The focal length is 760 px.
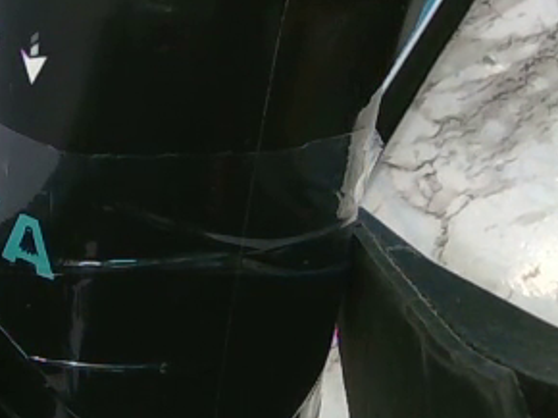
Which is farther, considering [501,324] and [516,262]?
[516,262]

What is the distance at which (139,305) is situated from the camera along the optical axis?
0.102 meters

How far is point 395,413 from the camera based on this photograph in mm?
104

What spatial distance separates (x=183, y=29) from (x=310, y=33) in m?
0.017

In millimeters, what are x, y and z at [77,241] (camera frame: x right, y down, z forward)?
(-27, 4, 99)

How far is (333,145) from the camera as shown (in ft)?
0.353

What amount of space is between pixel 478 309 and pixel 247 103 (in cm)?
3.8

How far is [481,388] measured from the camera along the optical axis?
0.074m

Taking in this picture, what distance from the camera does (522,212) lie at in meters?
0.414

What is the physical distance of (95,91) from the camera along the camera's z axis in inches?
3.63

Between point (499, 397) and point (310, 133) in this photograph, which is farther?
point (310, 133)

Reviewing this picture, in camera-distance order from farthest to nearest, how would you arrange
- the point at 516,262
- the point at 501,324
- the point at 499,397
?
the point at 516,262 → the point at 501,324 → the point at 499,397

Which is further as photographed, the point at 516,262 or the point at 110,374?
the point at 516,262

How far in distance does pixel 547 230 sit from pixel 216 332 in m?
0.337

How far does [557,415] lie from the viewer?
0.196 feet

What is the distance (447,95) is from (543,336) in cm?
37.1

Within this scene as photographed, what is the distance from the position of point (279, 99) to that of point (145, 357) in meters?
0.040

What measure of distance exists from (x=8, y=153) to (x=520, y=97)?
38.8 cm

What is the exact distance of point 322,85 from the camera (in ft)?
0.331

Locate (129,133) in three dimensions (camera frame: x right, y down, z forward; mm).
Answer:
(-19, -9, 94)

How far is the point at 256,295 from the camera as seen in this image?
107 mm

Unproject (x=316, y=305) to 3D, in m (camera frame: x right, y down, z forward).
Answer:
(0.005, 0.014, 0.118)

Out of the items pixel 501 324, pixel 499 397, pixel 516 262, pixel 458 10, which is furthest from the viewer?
pixel 458 10
